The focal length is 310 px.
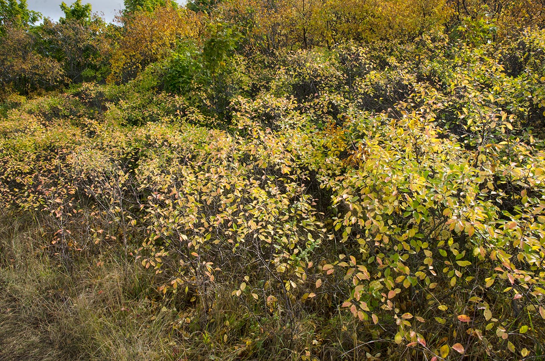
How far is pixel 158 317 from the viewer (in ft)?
7.82

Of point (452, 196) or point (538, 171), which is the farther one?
point (452, 196)

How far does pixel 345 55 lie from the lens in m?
5.30

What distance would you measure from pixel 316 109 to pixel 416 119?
2.58 meters

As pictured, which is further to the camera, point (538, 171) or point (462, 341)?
point (462, 341)

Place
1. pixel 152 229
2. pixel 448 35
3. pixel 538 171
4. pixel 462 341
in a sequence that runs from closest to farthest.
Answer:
pixel 538 171
pixel 462 341
pixel 152 229
pixel 448 35

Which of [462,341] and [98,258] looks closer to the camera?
[462,341]

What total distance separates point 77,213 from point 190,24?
10419 millimetres

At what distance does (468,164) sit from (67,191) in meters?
4.27

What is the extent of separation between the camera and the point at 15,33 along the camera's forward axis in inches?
685

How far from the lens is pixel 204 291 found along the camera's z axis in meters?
2.38

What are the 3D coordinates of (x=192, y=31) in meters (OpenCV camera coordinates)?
(-2.95, -5.52, 11.43)

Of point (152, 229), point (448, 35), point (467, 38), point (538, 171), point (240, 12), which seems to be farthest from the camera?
point (240, 12)

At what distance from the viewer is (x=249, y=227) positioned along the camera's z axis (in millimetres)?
2293

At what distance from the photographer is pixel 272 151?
288cm

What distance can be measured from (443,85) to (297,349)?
404 cm

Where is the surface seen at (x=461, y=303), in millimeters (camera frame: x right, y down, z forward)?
(1205, 780, 1968)

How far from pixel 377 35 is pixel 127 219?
21.6ft

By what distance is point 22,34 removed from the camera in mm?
17594

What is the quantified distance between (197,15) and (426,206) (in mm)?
14600

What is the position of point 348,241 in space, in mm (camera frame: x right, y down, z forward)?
(736, 582, 2977)

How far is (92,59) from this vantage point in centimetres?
1864

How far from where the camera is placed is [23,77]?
17125 millimetres
